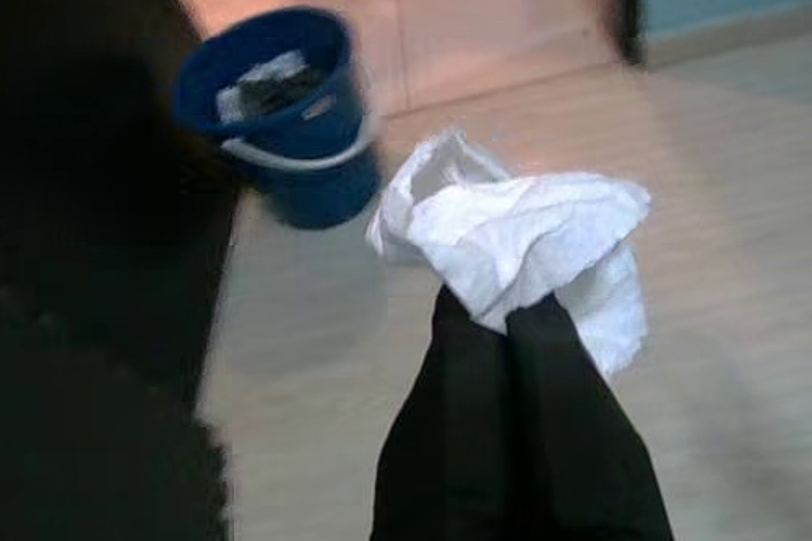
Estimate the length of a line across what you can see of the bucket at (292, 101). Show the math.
Real size: about 35.4 cm
Opposite edges: (220, 34), (378, 182)
Apparent size = sqrt((378 - 220)^2 + (182 - 34)^2) = 216 px
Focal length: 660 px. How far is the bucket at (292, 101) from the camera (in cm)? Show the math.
Distance from the camera = focal length * real size / apparent size = 660 * 35.4 / 216 = 108.2 cm
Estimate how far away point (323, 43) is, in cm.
109.3
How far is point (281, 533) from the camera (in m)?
0.841
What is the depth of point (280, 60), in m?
1.118
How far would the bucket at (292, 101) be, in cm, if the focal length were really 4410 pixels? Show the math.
Distance from the camera = focal length * real size / apparent size = 4410 * 35.4 / 216 = 722.8 cm
